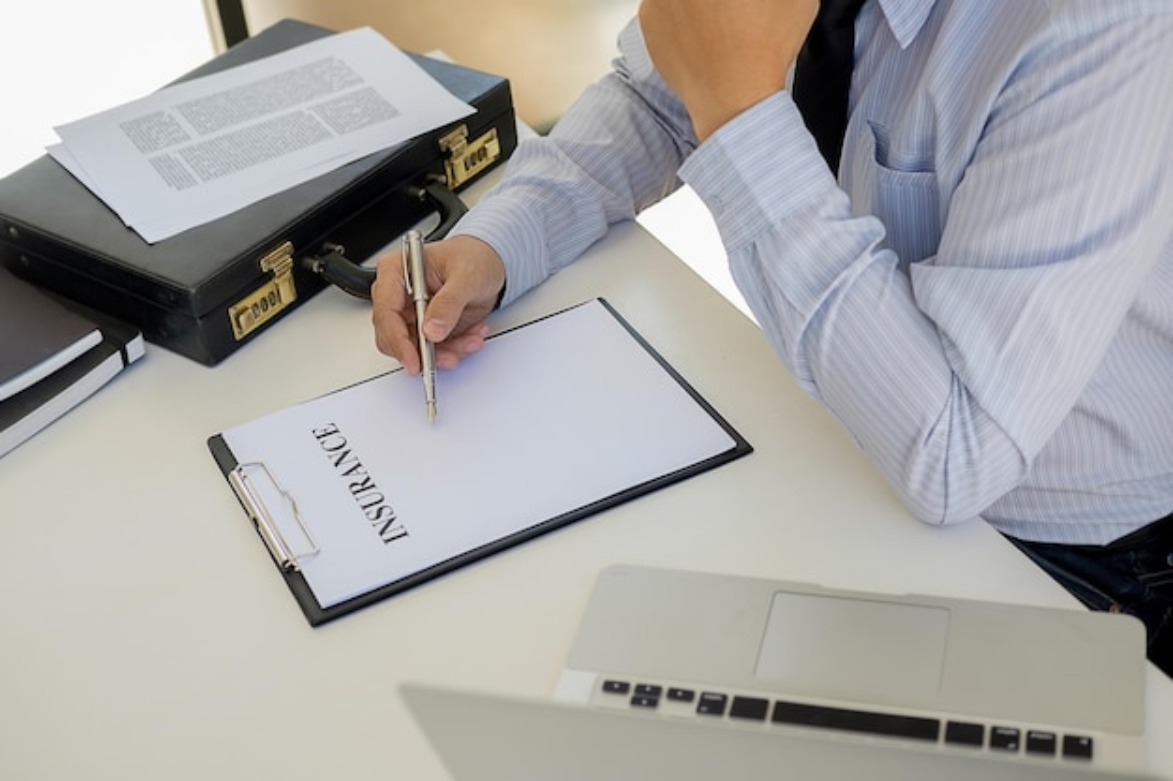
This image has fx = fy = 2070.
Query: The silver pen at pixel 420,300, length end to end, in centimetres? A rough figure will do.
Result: approximately 13 centimeters
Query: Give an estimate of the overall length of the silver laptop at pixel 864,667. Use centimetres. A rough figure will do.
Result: approximately 31 centimeters
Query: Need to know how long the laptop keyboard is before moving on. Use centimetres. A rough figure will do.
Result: approximately 26 centimeters
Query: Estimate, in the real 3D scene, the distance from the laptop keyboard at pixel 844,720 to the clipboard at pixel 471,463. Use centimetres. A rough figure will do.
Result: approximately 31 centimeters
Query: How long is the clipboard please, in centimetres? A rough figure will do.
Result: approximately 29 centimeters
